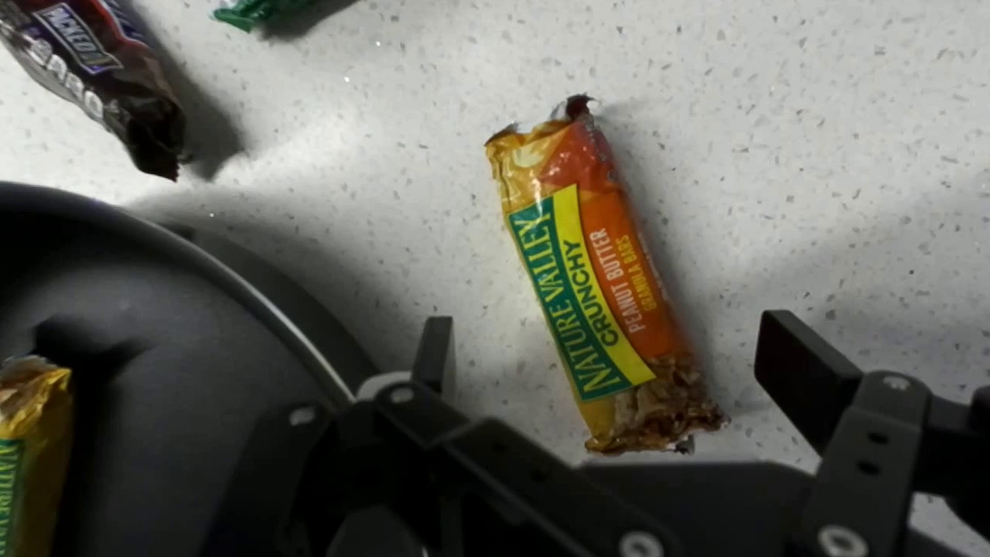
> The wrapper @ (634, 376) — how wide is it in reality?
0.04 m.
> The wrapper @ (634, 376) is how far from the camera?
0.18 m.
